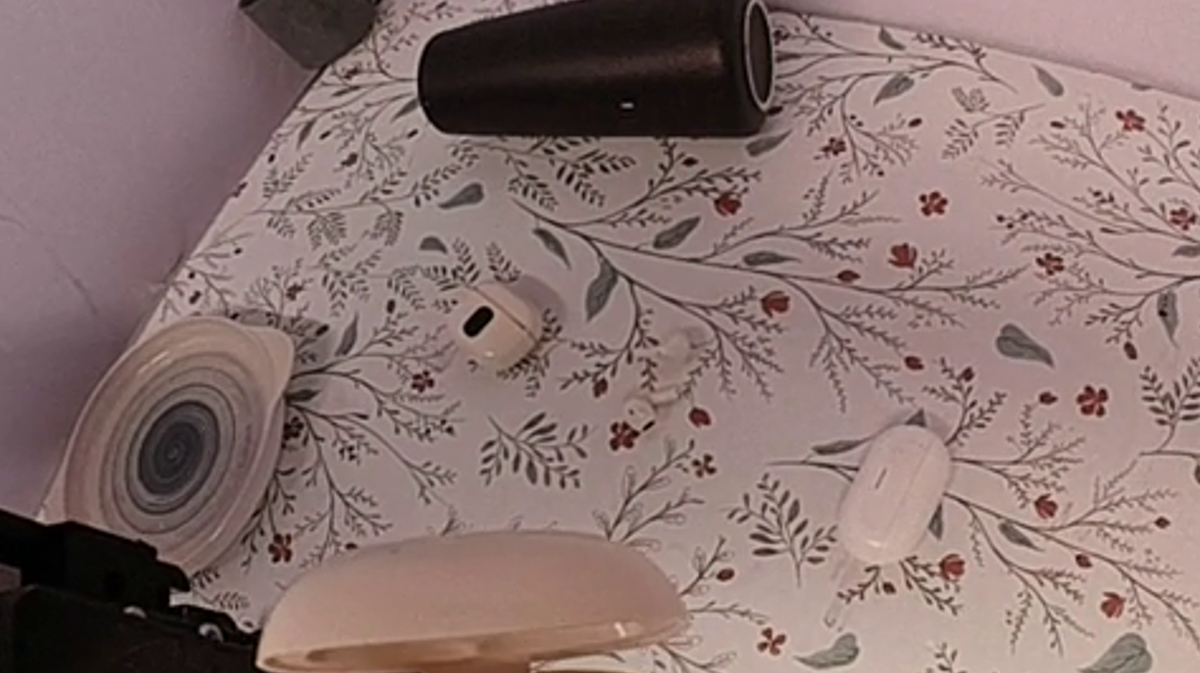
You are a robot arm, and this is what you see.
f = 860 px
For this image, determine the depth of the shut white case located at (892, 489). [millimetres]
Approx. 362 mm.

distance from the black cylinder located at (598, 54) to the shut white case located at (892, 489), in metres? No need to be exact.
Approx. 0.28 m.

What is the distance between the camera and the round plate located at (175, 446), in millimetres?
Approx. 510 mm.

